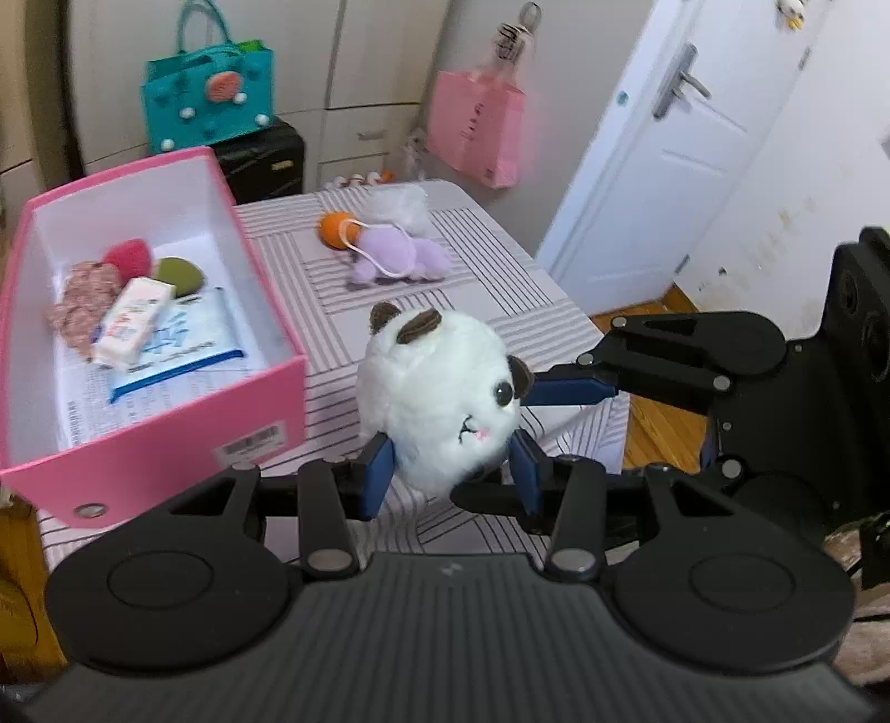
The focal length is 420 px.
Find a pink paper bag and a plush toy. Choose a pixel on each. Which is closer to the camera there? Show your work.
Pink paper bag: pixel (474, 129), depth ≈ 99.4 cm
Plush toy: pixel (440, 382), depth ≈ 14.8 cm
Depths: 14.8 < 99.4
Answer: plush toy
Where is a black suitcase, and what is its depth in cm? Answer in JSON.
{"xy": [261, 164], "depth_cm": 82.2}
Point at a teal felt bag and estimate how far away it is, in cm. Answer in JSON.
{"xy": [205, 96], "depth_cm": 64.2}
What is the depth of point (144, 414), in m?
0.26
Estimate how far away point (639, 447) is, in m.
1.24
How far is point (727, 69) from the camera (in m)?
0.75
